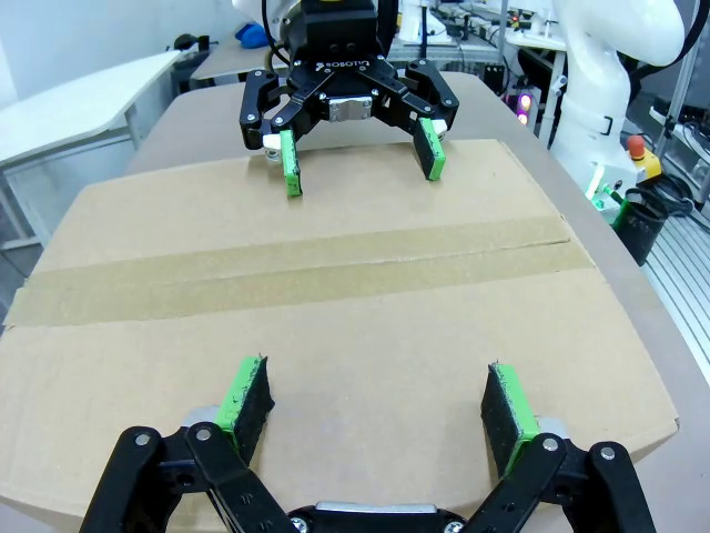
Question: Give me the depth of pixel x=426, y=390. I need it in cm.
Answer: 14.9

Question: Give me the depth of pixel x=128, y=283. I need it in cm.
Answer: 19.7

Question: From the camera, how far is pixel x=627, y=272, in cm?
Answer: 33.6

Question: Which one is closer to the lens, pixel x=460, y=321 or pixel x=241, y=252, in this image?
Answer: pixel x=460, y=321

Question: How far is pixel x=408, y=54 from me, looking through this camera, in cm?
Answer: 137.0

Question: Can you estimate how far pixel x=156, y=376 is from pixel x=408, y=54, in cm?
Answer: 152.1

